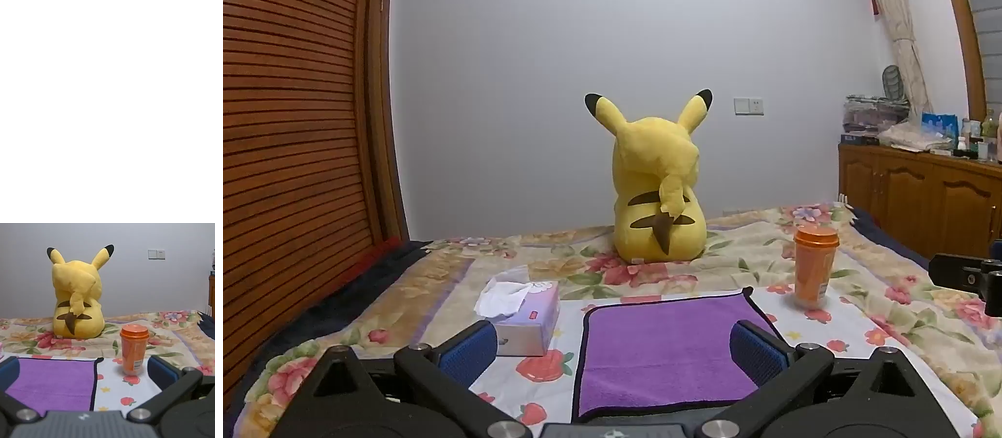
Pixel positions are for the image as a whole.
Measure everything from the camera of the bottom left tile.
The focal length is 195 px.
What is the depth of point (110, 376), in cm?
53.4
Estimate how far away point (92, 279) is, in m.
0.837
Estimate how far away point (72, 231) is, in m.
1.771
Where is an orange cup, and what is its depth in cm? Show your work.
Location: (133, 352)
Opposite edges: (121, 349), (145, 349)
Apparent span = 145 − 121 = 24 px
Real span ≈ 6.7 cm
Distance = focal length × real span / apparent span = 195 × 6.7 / 24 = 54.4 cm
